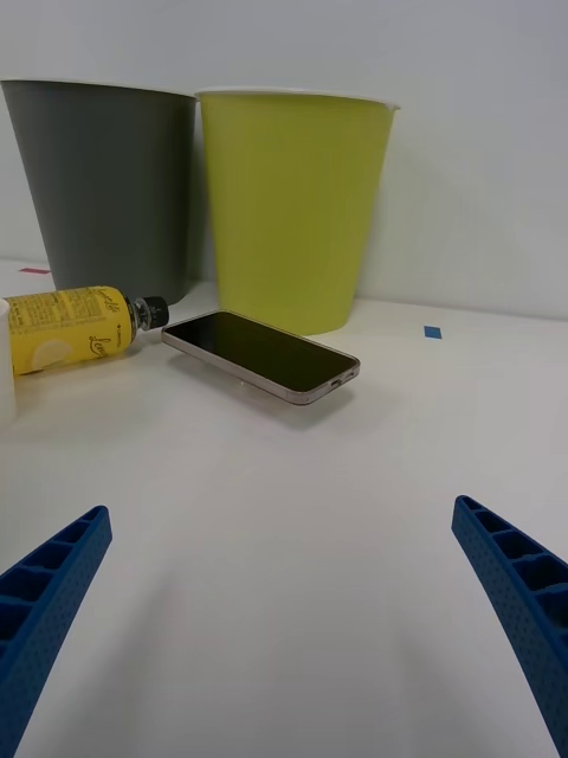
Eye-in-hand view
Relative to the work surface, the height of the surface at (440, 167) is 0.18 m.
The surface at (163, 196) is 0.13 m above the work surface.
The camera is 0.19 m above the work surface.
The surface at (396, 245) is 0.08 m above the work surface.
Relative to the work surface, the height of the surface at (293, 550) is 0.00 m.
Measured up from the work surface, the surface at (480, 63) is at 0.28 m.
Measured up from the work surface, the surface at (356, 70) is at 0.27 m.
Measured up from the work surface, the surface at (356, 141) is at 0.20 m.
